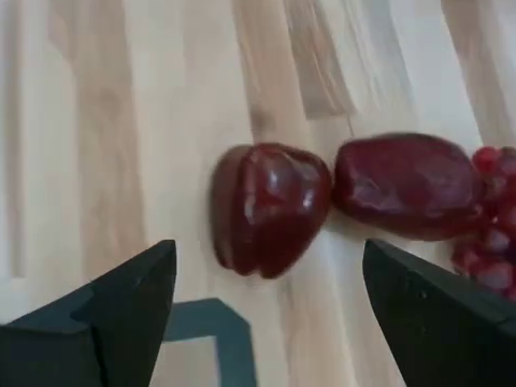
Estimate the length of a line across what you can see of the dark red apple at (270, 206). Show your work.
Actual span: about 8.0 cm
Edges: (270, 143), (270, 277)
Span in the image = 277 - 143 = 134 px
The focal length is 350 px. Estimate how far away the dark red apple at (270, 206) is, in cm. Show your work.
Distance = focal length * actual span / span in the image = 350 * 8.0 / 134 = 20.9 cm
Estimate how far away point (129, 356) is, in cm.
7.3
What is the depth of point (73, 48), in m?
0.286
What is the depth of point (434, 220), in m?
0.196
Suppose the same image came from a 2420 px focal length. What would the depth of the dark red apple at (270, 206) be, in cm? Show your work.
Distance = focal length * actual span / span in the image = 2420 * 8.0 / 134 = 144.5 cm
